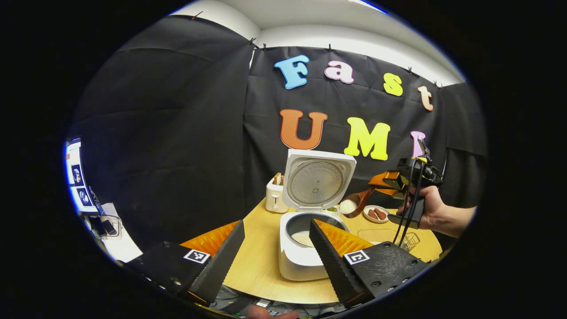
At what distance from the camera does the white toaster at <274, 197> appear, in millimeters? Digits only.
667

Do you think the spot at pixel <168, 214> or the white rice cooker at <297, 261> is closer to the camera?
white rice cooker at <297, 261>

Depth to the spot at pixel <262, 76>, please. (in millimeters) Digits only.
850

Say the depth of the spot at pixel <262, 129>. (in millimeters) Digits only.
923

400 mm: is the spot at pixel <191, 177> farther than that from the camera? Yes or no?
Yes.

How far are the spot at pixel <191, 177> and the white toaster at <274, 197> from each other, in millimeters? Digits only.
479

